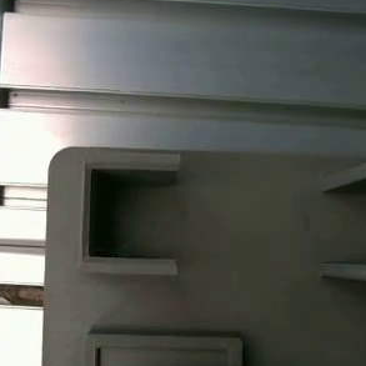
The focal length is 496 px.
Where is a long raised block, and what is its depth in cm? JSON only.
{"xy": [165, 359], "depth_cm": 18.5}
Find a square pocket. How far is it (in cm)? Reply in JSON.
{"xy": [130, 216], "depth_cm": 19.3}
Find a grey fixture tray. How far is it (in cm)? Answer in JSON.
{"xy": [292, 344], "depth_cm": 19.4}
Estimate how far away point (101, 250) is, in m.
0.189
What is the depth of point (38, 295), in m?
0.203
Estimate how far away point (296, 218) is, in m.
0.194
